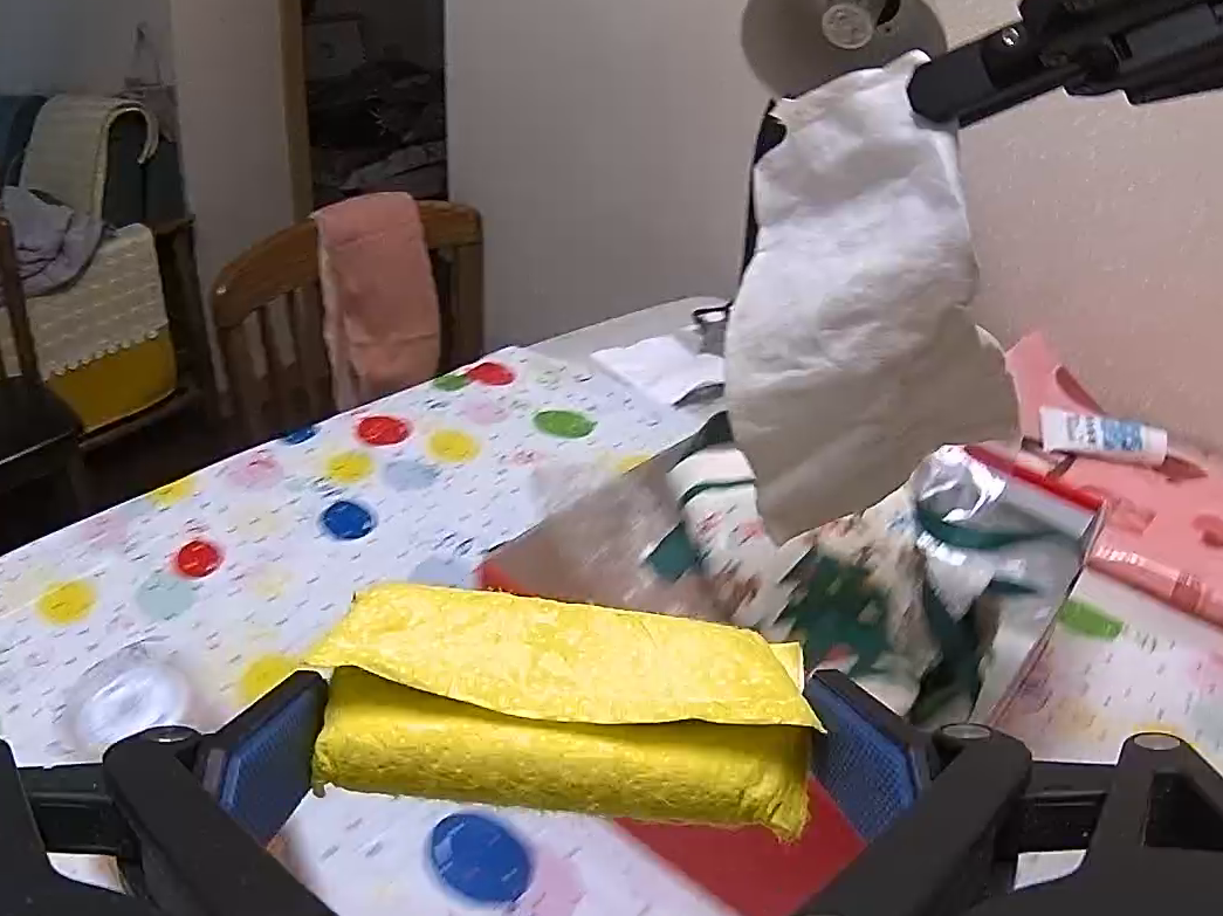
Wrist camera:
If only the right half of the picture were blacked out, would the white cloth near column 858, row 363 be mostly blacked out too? yes
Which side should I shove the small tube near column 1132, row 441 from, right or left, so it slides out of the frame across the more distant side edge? right
